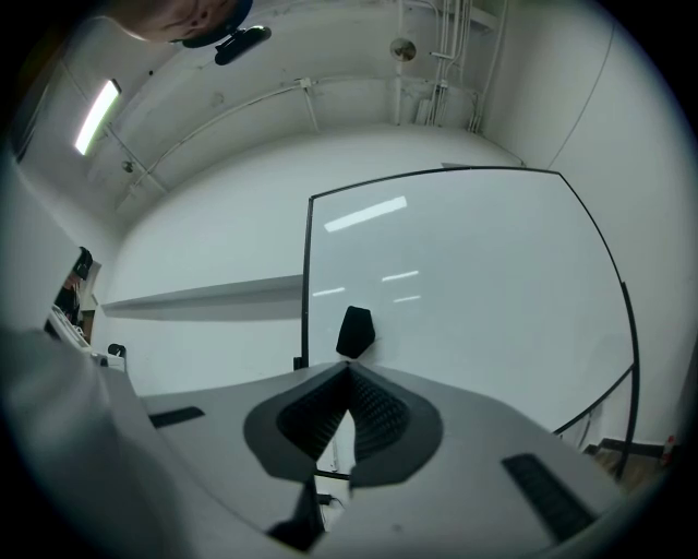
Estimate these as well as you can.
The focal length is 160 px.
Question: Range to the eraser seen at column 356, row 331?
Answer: Roughly 36.5 centimetres.

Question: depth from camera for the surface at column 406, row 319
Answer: Roughly 36.6 centimetres.

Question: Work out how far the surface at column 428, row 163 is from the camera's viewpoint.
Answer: Roughly 95.0 centimetres.

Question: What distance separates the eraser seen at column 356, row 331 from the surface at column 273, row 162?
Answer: Roughly 151.2 centimetres.

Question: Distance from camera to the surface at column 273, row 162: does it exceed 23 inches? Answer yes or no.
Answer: Yes.

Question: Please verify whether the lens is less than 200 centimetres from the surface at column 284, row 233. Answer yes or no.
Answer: Yes.

